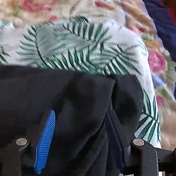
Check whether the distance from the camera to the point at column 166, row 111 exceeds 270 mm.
Yes

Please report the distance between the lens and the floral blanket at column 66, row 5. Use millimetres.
Approx. 720 mm

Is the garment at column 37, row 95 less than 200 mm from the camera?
Yes

